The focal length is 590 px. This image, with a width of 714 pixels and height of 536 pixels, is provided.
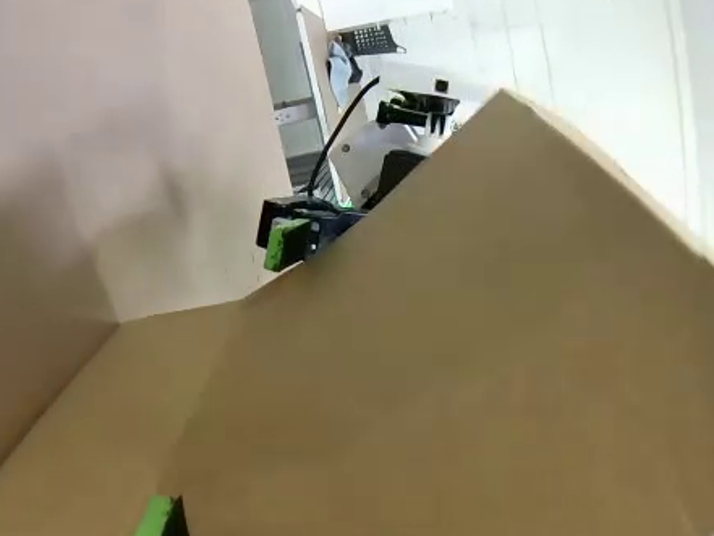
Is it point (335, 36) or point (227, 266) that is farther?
point (335, 36)

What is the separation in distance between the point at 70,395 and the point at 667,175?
3356 mm

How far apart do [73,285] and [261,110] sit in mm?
451

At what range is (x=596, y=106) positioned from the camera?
292.2 cm

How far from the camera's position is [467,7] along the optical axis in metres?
2.86

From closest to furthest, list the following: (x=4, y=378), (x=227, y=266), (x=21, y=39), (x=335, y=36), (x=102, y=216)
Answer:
(x=4, y=378), (x=21, y=39), (x=102, y=216), (x=227, y=266), (x=335, y=36)

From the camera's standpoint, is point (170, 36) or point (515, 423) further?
point (170, 36)

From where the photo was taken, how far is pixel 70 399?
10.16 inches

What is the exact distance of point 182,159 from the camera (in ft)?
1.50

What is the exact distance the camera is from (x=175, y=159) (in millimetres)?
443

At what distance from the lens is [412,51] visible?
298.8 centimetres

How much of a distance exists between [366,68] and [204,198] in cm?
222.2

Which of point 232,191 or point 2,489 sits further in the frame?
point 232,191

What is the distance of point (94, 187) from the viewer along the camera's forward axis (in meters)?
0.33

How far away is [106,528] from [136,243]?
243 mm

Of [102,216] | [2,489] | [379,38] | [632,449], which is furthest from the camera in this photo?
[379,38]

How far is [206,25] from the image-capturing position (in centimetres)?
54.2

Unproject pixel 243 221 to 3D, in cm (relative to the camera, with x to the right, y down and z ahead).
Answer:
(-11.2, -4.8, 57.8)

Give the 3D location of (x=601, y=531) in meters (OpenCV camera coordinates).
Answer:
(0.044, 0.045, 0.089)

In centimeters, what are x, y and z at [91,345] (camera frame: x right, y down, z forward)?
(-14.8, 4.2, 30.2)

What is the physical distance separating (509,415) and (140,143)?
13.62 inches

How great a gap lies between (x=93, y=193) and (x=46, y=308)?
0.284 ft

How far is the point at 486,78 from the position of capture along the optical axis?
2.98 metres
